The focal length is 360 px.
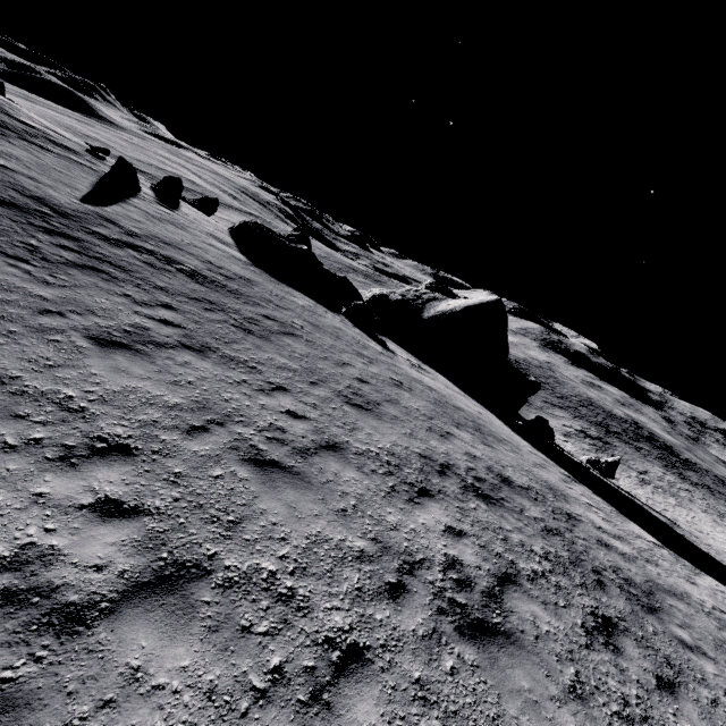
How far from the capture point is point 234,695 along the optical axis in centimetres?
338

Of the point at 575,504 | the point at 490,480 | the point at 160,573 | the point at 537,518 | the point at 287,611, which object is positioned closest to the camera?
the point at 160,573

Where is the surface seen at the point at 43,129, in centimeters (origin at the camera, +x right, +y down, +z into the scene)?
(-1937, -1414, 2202)

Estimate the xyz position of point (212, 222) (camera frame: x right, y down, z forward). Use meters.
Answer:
(-10.20, -9.51, 24.64)

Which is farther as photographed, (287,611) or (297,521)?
(297,521)

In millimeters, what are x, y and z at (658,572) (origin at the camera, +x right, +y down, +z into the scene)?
(8306, 5883, 10203)

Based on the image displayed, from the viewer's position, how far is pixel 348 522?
604cm

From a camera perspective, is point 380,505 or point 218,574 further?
point 380,505

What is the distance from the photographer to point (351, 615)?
4621 millimetres

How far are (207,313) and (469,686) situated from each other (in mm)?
10234

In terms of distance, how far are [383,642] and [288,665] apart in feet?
4.22

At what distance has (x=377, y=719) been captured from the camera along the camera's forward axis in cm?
375

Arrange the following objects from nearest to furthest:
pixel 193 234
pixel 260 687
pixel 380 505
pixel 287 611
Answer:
pixel 260 687
pixel 287 611
pixel 380 505
pixel 193 234

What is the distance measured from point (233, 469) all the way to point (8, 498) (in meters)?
2.61

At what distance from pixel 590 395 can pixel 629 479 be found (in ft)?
123

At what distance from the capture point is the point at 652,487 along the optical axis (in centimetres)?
4031

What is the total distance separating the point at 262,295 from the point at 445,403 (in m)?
8.71

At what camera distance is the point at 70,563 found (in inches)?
146

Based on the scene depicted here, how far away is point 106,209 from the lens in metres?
14.8

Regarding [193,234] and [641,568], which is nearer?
[641,568]

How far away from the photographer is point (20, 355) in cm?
588

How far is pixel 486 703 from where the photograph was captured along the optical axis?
14.5 ft

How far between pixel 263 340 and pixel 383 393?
4170 mm
